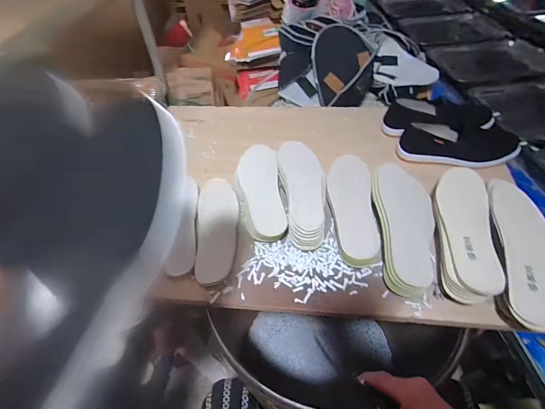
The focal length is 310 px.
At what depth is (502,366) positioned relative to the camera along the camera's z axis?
0.80m

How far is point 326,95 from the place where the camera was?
3.078ft

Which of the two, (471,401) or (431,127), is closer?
(471,401)

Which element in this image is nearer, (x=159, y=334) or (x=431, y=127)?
(x=431, y=127)

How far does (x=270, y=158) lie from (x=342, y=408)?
79.5 cm

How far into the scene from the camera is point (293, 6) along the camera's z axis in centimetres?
105.7

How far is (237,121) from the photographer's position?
2.880 ft

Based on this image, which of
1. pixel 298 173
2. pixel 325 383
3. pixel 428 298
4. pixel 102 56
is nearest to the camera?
pixel 428 298

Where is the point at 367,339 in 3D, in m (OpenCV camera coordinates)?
(0.319, 0.453, 1.043)

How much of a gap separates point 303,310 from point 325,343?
589 millimetres

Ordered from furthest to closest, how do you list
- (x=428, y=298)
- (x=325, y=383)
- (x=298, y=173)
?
(x=325, y=383) > (x=298, y=173) > (x=428, y=298)

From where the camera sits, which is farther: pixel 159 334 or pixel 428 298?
pixel 159 334

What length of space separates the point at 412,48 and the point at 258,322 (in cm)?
105.8

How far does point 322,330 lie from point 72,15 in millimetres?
1125

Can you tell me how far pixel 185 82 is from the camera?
3.906ft

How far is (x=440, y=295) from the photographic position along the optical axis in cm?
53.5

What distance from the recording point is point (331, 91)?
3.034 feet

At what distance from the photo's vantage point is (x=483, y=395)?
81.7 centimetres

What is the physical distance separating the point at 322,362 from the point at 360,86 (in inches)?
33.58

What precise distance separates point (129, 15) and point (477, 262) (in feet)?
3.15

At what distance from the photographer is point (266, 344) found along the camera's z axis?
1066mm

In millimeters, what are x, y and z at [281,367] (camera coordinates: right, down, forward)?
(31, 536, 1025)

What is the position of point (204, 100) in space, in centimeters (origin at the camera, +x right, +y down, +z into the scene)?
(-24.6, -37.5, 113.1)
